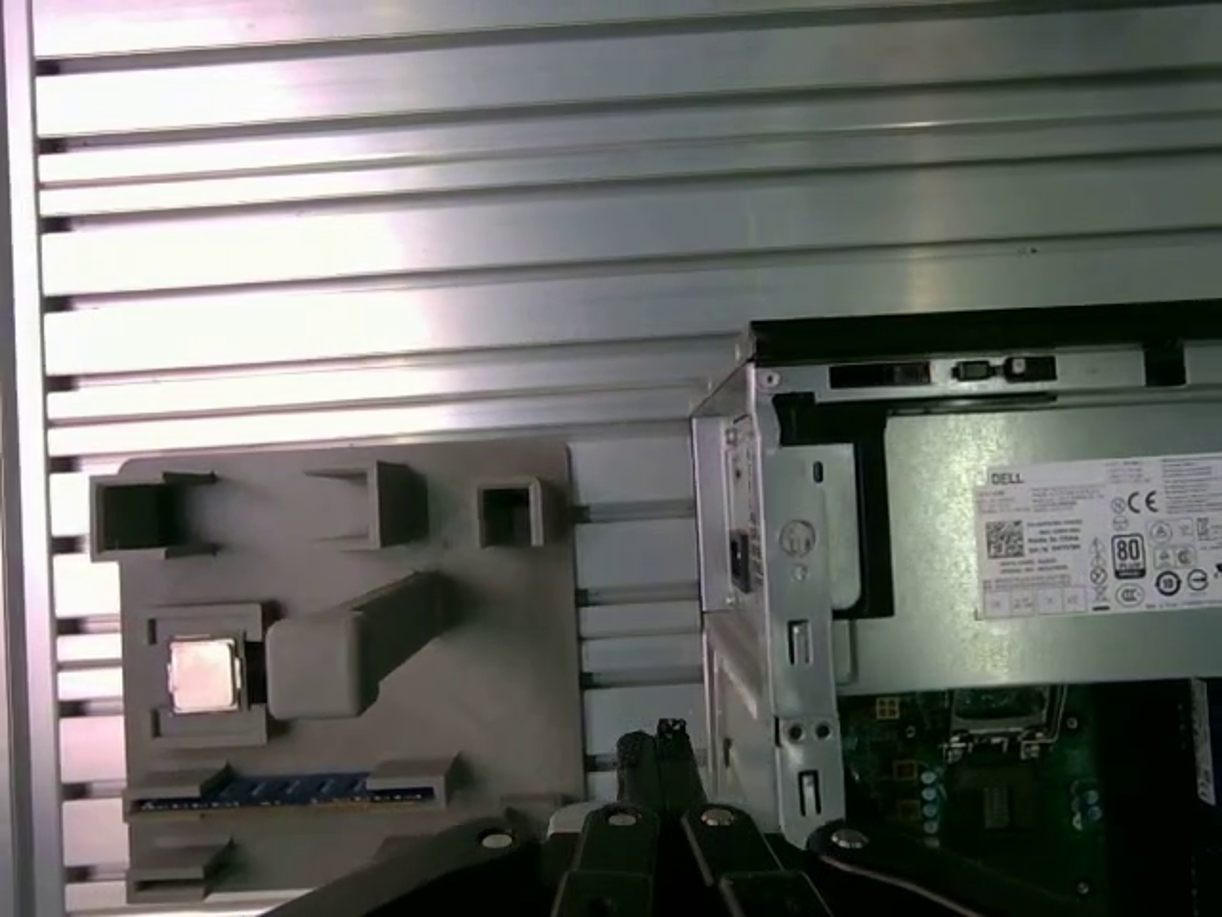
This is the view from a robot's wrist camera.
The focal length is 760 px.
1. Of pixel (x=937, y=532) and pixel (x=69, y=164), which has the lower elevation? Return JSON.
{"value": "pixel (x=69, y=164)"}
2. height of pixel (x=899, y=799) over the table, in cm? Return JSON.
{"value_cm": 1.7}
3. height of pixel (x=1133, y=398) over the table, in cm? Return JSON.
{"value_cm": 16.0}
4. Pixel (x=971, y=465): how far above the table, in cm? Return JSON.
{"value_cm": 15.8}
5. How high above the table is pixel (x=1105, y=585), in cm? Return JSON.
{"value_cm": 15.7}
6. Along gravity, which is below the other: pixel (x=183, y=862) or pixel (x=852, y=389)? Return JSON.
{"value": "pixel (x=183, y=862)"}
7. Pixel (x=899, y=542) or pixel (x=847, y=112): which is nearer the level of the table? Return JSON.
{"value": "pixel (x=847, y=112)"}
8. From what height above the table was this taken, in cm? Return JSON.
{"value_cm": 36.5}
